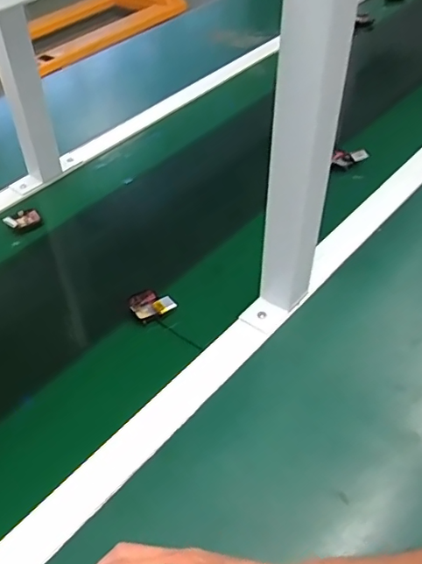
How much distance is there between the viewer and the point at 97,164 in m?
0.815

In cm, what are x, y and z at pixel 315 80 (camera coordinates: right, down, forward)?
(7.8, -15.3, 41.6)

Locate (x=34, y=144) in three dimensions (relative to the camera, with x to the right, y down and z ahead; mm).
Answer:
(-253, -197, 734)

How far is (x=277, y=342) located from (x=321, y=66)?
26.3cm

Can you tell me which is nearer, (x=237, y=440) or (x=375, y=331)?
(x=237, y=440)

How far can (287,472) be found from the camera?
1.488 ft

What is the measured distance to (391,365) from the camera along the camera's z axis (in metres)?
0.533

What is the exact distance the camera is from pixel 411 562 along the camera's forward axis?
34.0 centimetres

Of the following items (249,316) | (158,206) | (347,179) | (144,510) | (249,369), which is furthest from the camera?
(347,179)

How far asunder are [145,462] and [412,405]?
0.823 feet

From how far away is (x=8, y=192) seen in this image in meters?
0.758

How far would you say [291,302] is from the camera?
57.0 cm

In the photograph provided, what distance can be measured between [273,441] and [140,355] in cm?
17.3

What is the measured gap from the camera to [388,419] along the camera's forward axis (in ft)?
1.603

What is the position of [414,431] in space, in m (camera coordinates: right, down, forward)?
(0.178, 0.133, 0.479)

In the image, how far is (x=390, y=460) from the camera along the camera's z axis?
0.461 metres

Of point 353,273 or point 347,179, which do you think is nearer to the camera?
point 353,273

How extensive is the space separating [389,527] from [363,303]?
0.771ft

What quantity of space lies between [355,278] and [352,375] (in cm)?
12.6

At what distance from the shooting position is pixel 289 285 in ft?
1.842

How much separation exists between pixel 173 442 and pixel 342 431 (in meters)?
0.154

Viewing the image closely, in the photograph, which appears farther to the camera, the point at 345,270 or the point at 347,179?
the point at 347,179

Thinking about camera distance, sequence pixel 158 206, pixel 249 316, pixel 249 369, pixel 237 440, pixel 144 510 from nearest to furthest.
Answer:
pixel 144 510 < pixel 237 440 < pixel 249 369 < pixel 249 316 < pixel 158 206
